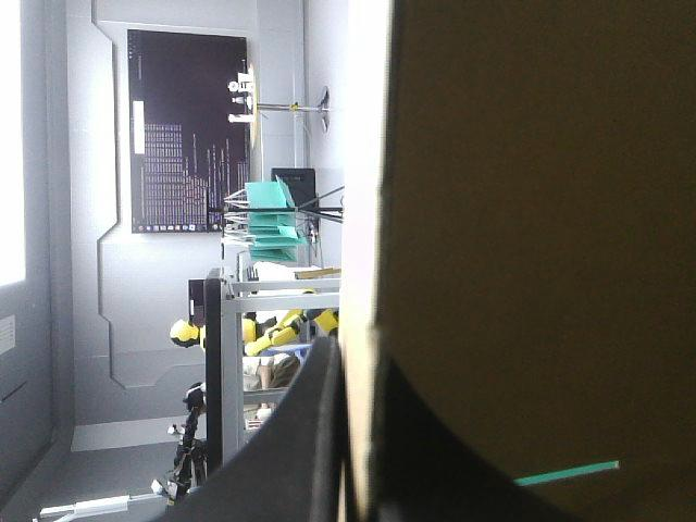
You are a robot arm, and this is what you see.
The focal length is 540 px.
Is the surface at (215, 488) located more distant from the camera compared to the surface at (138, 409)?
No
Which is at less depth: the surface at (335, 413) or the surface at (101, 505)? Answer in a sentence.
Of the two, the surface at (335, 413) and the surface at (101, 505), the one nearest the camera is the surface at (335, 413).
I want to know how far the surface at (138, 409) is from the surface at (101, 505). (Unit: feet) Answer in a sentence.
The estimated distance from the surface at (101, 505) to the surface at (138, 409) is 13.5 ft.
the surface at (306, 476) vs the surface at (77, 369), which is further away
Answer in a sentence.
From the camera's viewpoint, the farther of the surface at (306, 476) and the surface at (77, 369) is the surface at (77, 369).
